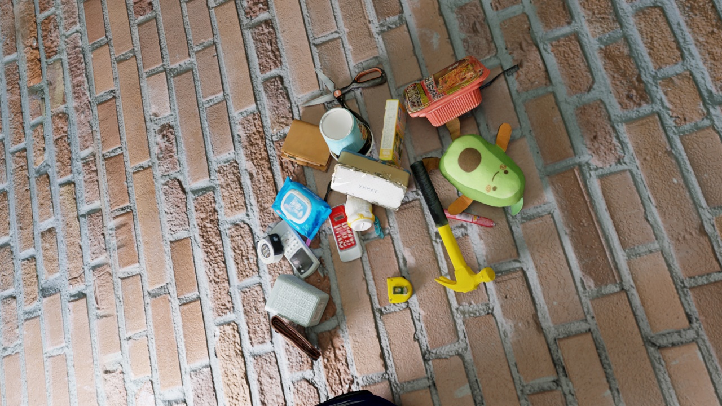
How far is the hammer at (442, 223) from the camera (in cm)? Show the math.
Edge pixels: (411, 164), (487, 282)
Actual size across the view: about 30.1 cm
Apparent size = sqrt((487 - 411)^2 + (282 - 164)^2) = 140 px
Focal length: about 520 px
Depth = focal length * actual size / apparent size = 520 * 30.1 / 140 = 111.8 cm
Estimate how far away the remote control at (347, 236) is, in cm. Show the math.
Edge pixels: (337, 205), (353, 260)
Actual size across the view: about 13.4 cm
Apparent size = sqrt((353 - 337)^2 + (260 - 205)^2) = 57 px
Depth = focal length * actual size / apparent size = 520 * 13.4 / 57 = 122.2 cm
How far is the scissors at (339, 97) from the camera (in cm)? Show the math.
Edge pixels: (302, 104), (369, 125)
Actual size across the view: about 17.5 cm
Apparent size = sqrt((369 - 302)^2 + (125 - 104)^2) = 70 px
Depth = focal length * actual size / apparent size = 520 * 17.5 / 70 = 130.0 cm
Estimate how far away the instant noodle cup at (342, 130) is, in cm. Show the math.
Edge pixels: (320, 133), (371, 133)
Actual size across the view: about 11.6 cm
Apparent size = 371 - 320 = 51 px
Depth = focal length * actual size / apparent size = 520 * 11.6 / 51 = 118.3 cm
